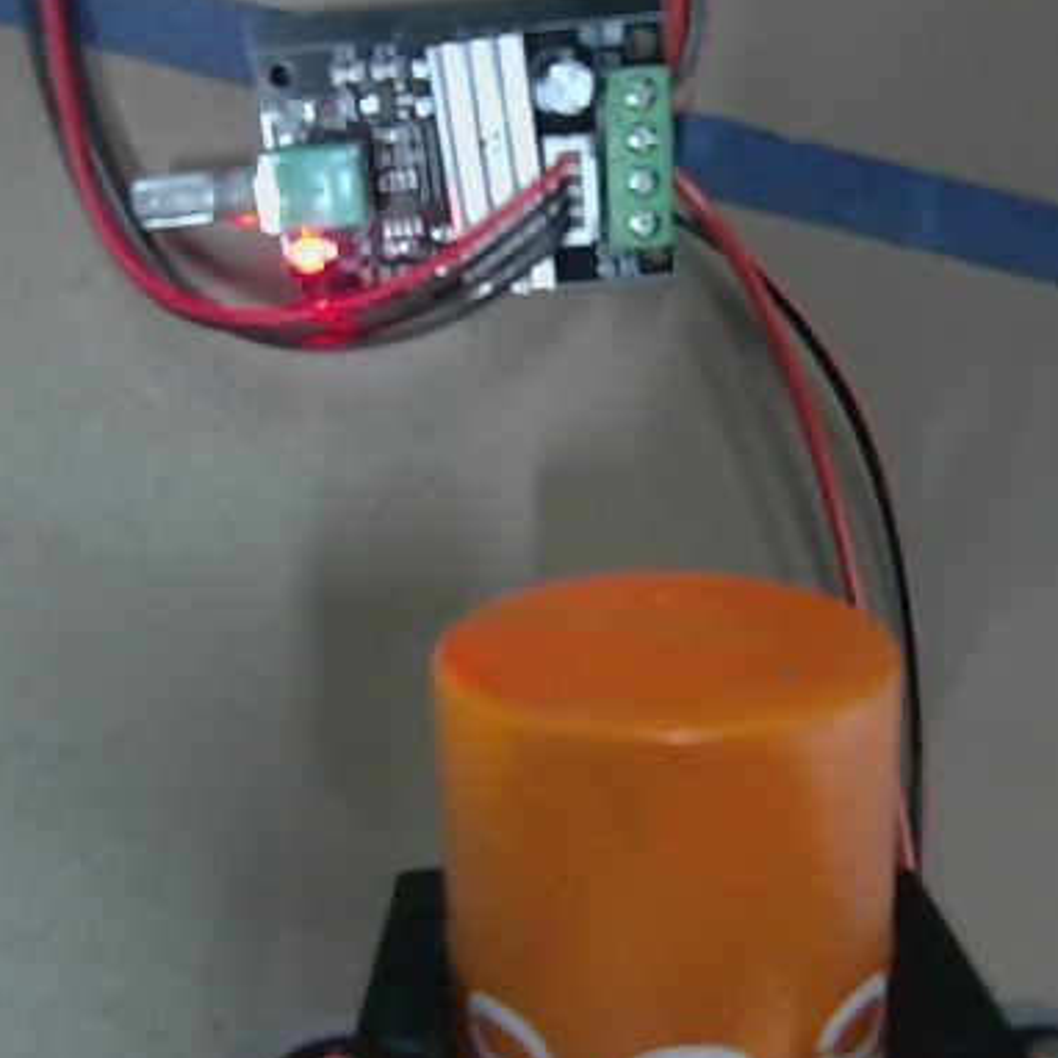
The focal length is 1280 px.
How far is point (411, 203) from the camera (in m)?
0.17
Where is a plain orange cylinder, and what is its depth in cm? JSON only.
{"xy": [671, 740], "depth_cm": 11.5}
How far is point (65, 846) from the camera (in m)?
0.19
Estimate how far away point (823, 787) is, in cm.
12.0
